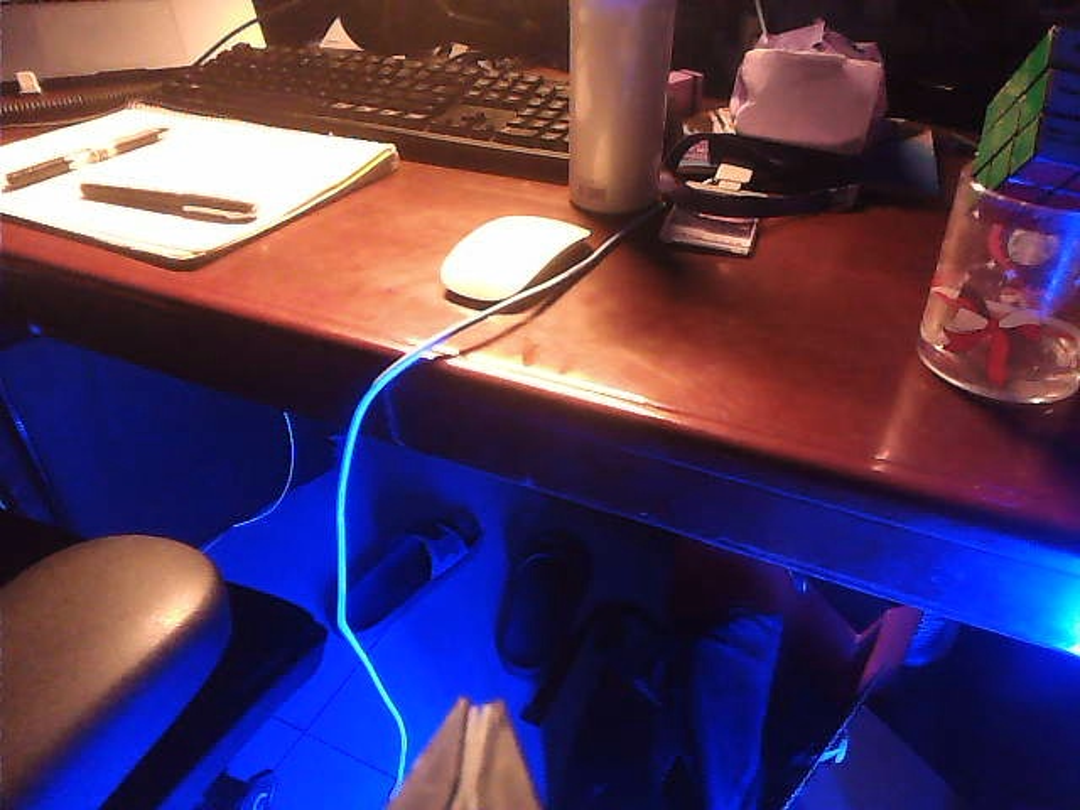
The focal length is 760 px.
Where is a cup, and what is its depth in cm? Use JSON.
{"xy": [999, 333], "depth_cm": 34.2}
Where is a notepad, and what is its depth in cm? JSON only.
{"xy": [282, 169], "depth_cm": 59.3}
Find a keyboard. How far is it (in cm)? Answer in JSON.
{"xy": [466, 113], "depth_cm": 65.1}
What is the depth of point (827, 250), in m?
0.494
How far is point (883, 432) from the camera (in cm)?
33.7
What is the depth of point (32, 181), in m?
0.578
